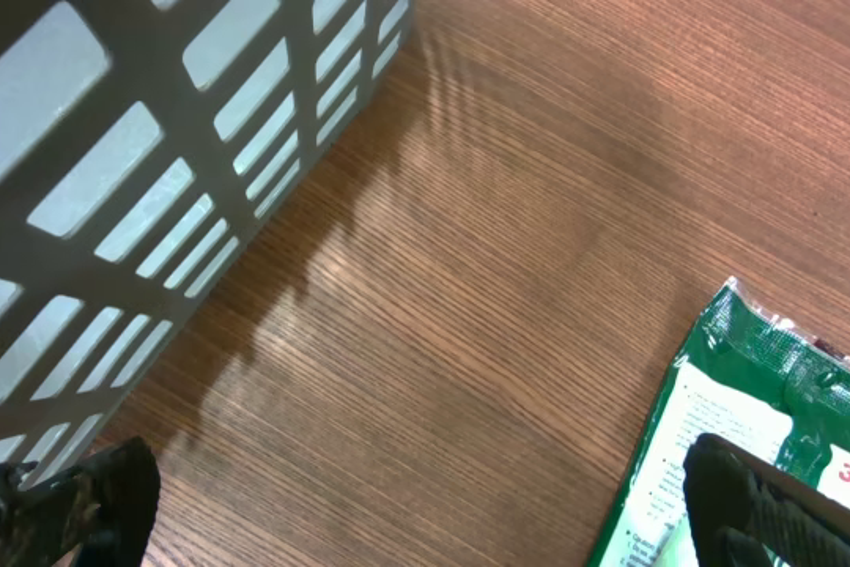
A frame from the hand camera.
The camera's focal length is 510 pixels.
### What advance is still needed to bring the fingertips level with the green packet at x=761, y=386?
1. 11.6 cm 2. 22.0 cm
1

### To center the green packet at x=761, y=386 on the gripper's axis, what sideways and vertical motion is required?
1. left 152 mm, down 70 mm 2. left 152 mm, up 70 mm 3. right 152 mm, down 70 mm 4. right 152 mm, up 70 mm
3

